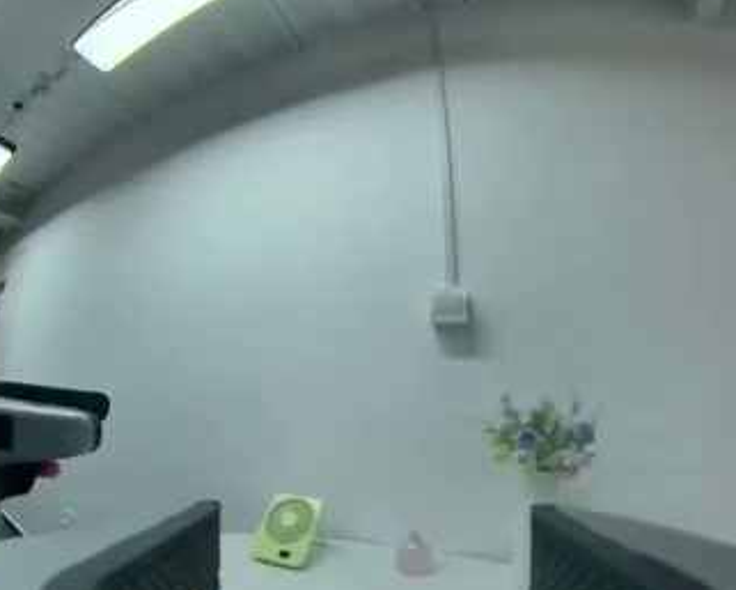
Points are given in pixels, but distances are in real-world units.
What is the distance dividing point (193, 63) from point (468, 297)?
5.495 feet

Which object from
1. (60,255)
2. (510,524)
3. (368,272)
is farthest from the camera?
(60,255)

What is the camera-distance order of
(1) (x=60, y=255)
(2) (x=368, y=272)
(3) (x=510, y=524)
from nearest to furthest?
1. (3) (x=510, y=524)
2. (2) (x=368, y=272)
3. (1) (x=60, y=255)

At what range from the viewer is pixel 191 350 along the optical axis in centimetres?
109.5

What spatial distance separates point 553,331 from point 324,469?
658mm

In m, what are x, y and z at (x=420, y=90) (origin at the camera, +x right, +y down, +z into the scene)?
(0.170, -0.677, 1.065)

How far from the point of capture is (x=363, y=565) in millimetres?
599

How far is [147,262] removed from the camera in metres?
1.32

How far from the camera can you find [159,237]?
4.397ft

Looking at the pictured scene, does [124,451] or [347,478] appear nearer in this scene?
[347,478]

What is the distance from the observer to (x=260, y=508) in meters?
0.85

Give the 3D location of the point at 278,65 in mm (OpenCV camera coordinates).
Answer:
(-396, -1027, 1395)

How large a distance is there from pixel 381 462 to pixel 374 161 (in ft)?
2.80

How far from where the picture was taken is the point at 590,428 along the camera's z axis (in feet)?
1.65

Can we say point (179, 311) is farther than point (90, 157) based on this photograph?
No

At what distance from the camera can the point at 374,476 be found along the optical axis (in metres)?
0.77

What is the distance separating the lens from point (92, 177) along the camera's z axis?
1.84 m

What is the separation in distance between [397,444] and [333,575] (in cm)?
32.6

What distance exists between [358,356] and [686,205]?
935 mm

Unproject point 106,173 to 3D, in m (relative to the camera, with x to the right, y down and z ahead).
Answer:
(-1.552, -0.756, 1.762)

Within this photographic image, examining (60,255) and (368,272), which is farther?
(60,255)

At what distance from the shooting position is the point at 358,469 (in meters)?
0.79

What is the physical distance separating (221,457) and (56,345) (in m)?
1.41
